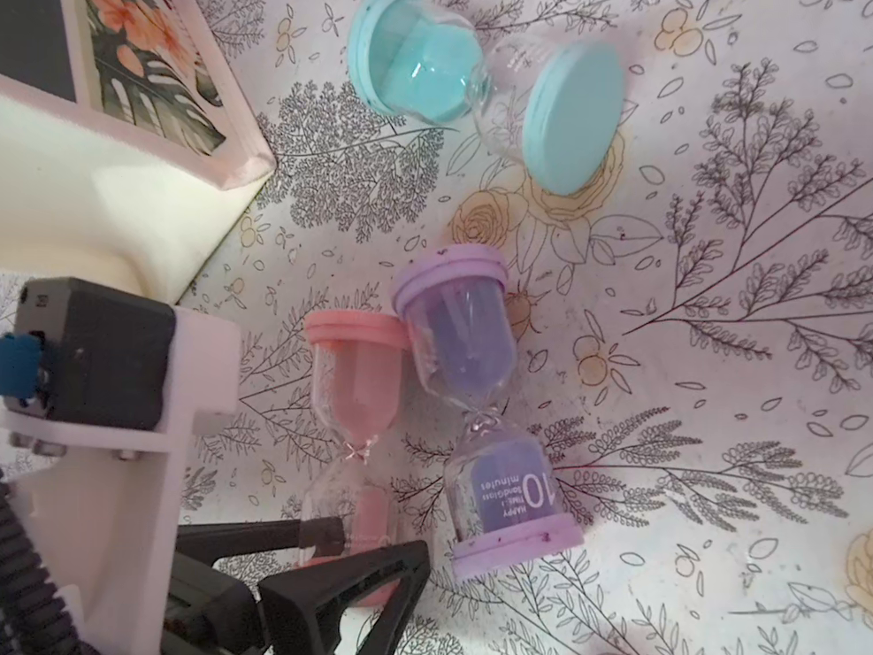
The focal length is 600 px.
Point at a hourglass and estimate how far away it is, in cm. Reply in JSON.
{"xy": [514, 524], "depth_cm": 18.2}
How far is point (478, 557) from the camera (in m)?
0.18
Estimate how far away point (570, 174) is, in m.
0.20
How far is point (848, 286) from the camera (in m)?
0.17
